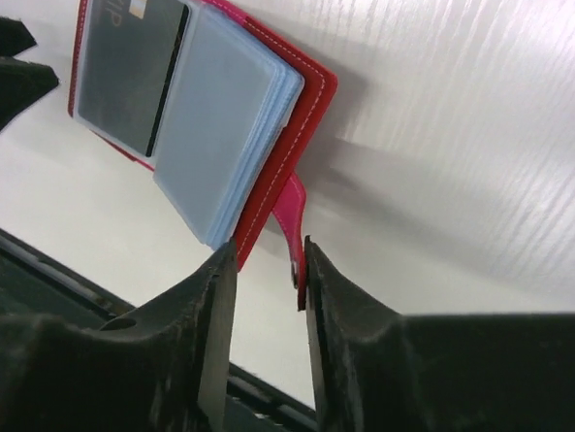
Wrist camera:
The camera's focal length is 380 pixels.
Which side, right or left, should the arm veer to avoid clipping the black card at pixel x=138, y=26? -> Right.
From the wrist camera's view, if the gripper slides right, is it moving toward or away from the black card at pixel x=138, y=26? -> Away from.
